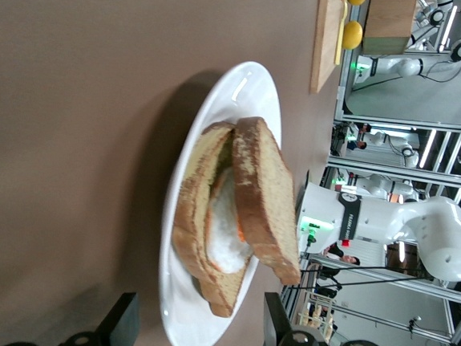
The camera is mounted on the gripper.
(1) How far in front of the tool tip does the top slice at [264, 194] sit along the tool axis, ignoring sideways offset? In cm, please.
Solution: about 4.7cm
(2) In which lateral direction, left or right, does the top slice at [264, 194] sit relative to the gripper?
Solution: right
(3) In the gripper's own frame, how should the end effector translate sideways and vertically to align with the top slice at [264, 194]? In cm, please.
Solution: right 4.0cm, then up 5.5cm
